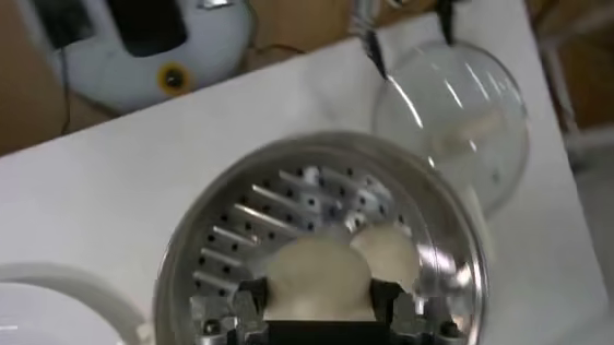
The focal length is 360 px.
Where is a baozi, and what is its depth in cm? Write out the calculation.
Position in the image: (393, 250)
Opposite edges: (371, 227), (412, 287)
Apparent span = √((412 - 371)² + (287 - 227)²) = 73 px
Physical span ≈ 7.1 cm
Depth = focal length × physical span / apparent span = 360 × 7.1 / 73 = 35.0 cm
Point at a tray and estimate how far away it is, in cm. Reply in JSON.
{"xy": [264, 219], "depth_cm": 34.6}
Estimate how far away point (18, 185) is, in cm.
42.1
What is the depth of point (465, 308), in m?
0.343
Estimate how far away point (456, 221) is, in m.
0.330
